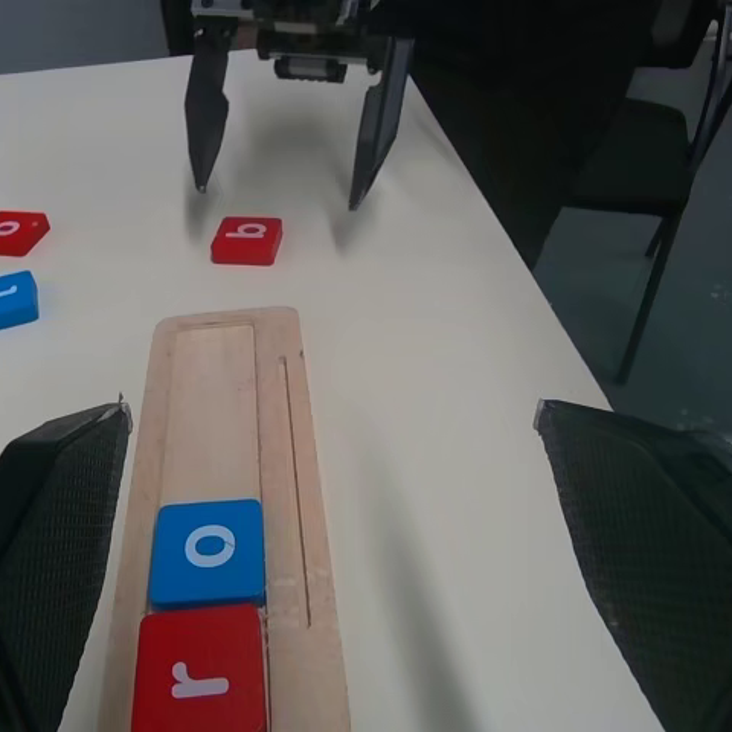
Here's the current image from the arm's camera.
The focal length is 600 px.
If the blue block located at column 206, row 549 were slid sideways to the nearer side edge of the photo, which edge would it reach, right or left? left
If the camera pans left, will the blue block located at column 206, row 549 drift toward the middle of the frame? yes
